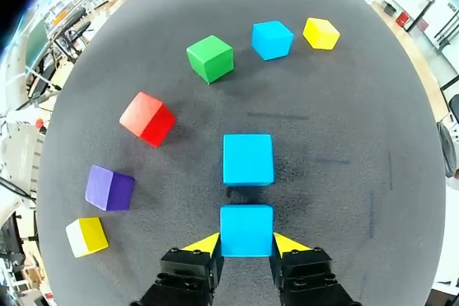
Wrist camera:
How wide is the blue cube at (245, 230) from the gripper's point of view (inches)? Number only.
1.2
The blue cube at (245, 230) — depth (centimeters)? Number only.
9.4
